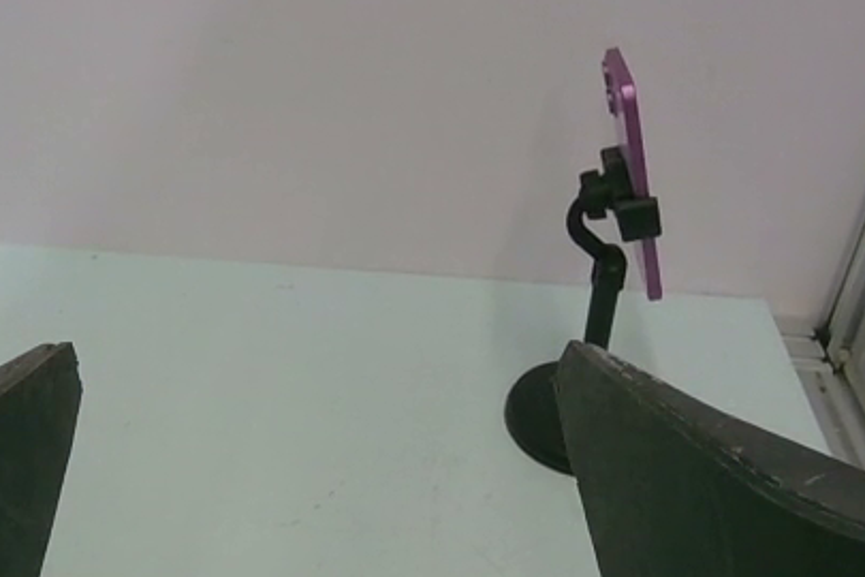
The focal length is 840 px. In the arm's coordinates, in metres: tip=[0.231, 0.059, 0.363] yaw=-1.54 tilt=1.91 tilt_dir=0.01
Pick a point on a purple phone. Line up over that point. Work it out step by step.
Purple phone: at (635, 129)
Where the gripper would land: below the image
Gap right in the image ≈ 0.168 m
Gap up in the image ≈ 0.309 m
Image right, in the arm's axes = (cos(yaw), sin(yaw)) = (cos(-1.54), sin(-1.54)) = (0.031, -1.000)
Image up, in the arm's axes = (-sin(yaw), cos(yaw)) = (1.000, 0.031)
Move = gap right × image right + gap up × image up = 0.168 × (0.031, -1.000) + 0.309 × (1.000, 0.031) = (0.314, -0.158) m
Goal = tip + move = (0.231, 0.059) + (0.314, -0.158) = (0.545, -0.099) m
Length of the move = √(0.314² + (-0.158)²) = 0.352 m
Lined up before moving (within 0.02 m)? 0.352 ≥ 0.02, so no
